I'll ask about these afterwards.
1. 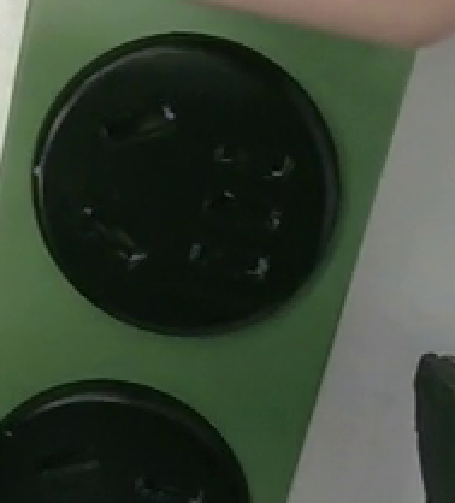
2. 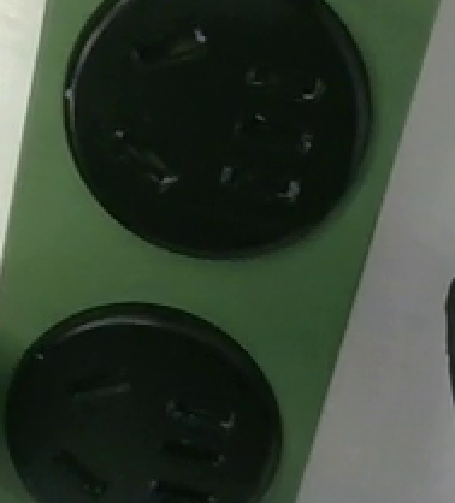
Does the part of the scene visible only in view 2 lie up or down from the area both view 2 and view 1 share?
Down.

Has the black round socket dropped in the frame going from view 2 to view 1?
Yes.

